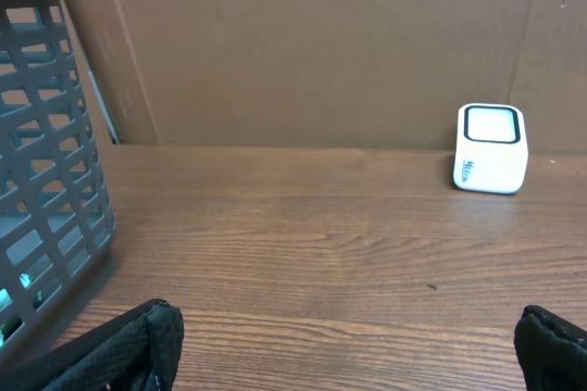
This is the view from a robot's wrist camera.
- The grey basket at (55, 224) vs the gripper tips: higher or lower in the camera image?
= higher
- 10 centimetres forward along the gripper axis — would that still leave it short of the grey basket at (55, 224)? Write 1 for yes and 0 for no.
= 1
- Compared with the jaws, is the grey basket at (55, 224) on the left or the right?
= left
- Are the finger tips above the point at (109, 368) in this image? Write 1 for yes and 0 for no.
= 1
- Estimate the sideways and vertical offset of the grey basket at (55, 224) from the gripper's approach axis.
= left by 23.2 centimetres, then down by 7.1 centimetres
